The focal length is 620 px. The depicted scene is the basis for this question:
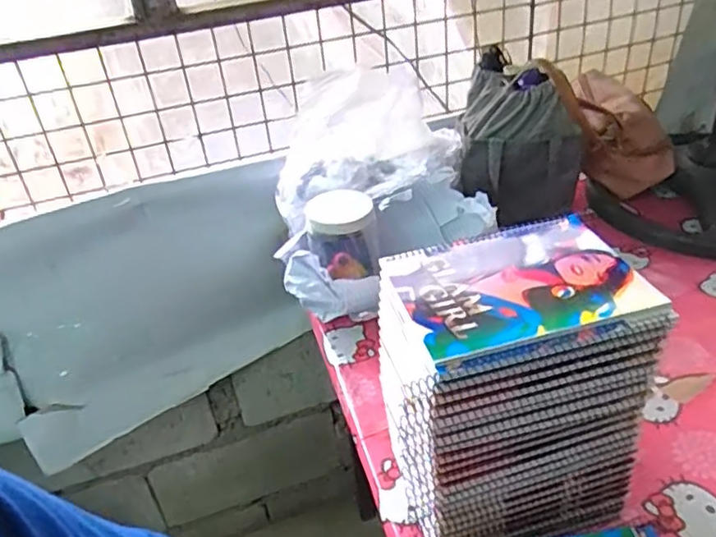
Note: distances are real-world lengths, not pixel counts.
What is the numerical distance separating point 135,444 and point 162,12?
0.76m

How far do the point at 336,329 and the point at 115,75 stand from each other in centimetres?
50.2

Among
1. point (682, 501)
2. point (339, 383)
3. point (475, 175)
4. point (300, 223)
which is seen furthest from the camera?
point (475, 175)

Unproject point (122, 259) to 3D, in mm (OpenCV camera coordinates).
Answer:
(-391, -16, 1027)

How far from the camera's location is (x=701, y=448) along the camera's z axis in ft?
2.21

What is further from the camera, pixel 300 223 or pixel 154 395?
pixel 154 395

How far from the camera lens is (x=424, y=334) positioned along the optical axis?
0.49 metres

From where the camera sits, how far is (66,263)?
3.250 feet

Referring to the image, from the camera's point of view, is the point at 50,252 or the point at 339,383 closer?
the point at 339,383

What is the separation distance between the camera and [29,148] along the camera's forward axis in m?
0.91

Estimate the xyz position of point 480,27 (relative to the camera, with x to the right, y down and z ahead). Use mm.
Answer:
(215, -423, 1085)

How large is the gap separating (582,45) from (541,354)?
88.1 cm

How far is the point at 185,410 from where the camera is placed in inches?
46.57

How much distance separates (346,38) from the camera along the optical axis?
101.2cm

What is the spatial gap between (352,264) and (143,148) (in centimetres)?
39.1

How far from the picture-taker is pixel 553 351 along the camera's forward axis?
470 millimetres

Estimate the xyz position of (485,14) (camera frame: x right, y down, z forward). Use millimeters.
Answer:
(222, -441, 1075)

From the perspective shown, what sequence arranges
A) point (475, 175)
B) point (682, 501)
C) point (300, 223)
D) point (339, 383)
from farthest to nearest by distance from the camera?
point (475, 175)
point (300, 223)
point (339, 383)
point (682, 501)

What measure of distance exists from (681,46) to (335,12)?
0.71 m

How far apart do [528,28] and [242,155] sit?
1.821ft

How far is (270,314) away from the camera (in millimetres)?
1178

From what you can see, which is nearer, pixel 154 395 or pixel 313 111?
pixel 313 111

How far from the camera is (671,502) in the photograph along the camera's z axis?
2.039ft
